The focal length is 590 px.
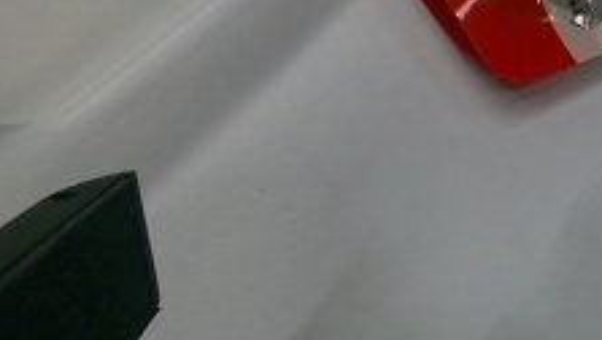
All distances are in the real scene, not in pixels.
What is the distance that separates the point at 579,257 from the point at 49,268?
10.4cm

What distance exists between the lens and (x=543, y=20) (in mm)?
143

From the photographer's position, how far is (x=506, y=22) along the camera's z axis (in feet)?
0.471

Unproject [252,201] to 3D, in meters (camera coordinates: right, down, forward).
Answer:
(-0.012, 0.008, 0.152)

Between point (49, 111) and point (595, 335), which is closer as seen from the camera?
point (595, 335)

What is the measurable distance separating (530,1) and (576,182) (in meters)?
0.048

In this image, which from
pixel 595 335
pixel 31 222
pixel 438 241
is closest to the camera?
pixel 31 222

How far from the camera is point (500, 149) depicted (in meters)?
0.143

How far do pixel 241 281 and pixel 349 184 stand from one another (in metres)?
0.035

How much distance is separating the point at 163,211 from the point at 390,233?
0.193 ft

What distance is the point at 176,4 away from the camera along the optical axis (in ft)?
0.609

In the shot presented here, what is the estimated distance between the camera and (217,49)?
0.183 metres

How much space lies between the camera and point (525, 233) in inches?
5.10

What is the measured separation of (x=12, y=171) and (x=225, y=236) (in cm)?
6.8

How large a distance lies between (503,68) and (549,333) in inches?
2.54

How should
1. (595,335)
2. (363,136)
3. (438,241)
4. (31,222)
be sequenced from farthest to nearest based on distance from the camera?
(363,136)
(438,241)
(595,335)
(31,222)

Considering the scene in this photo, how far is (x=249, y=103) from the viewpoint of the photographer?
0.169 metres

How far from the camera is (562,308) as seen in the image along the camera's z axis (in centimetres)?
11.8

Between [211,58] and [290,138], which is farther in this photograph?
[211,58]

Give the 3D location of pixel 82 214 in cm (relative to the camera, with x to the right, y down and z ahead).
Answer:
(-2.8, 0.6, 8.1)

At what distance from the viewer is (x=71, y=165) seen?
172 mm

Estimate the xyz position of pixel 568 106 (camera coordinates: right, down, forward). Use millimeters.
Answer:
(69, -17, 145)
